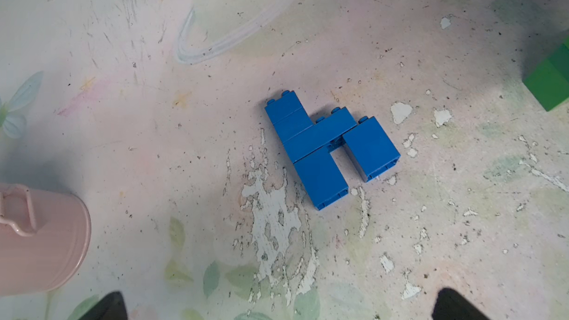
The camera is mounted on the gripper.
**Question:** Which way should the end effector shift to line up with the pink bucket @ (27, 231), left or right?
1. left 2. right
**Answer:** 1. left

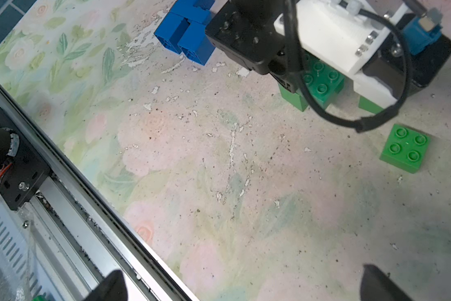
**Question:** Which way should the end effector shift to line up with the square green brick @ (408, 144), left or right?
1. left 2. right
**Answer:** 2. right

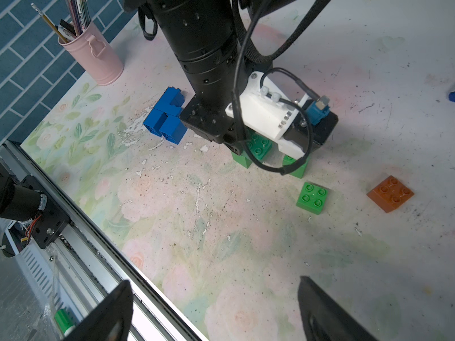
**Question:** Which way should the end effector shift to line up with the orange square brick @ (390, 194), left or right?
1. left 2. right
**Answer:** 2. right

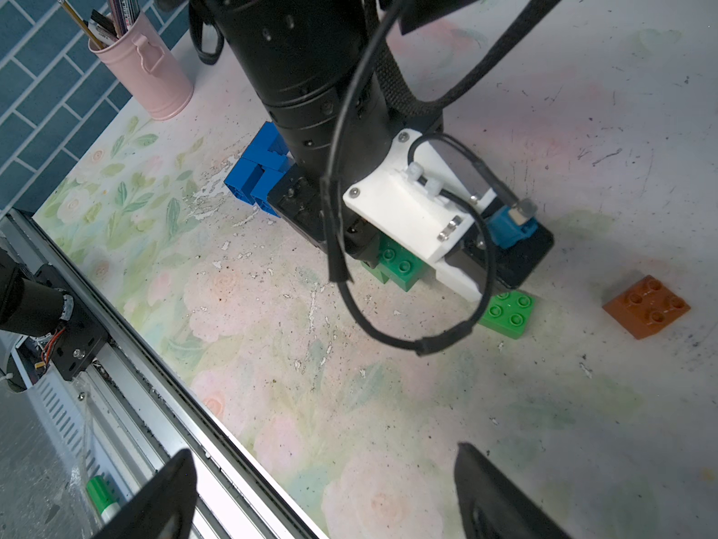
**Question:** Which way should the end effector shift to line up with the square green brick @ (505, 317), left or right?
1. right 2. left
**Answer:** 1. right

